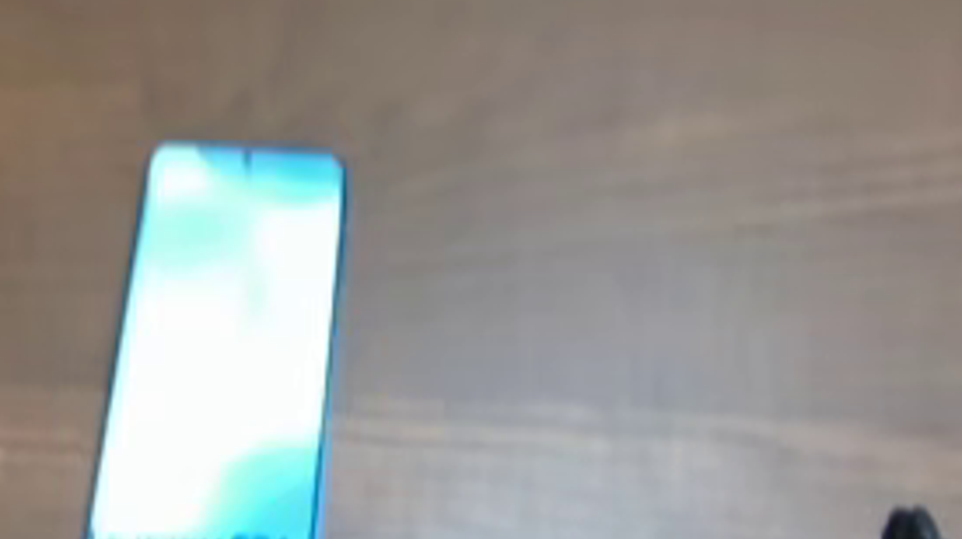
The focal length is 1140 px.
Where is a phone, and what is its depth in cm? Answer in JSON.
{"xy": [211, 449], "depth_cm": 37.7}
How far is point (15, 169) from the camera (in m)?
0.43
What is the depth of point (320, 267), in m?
0.40
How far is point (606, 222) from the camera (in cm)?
42.2
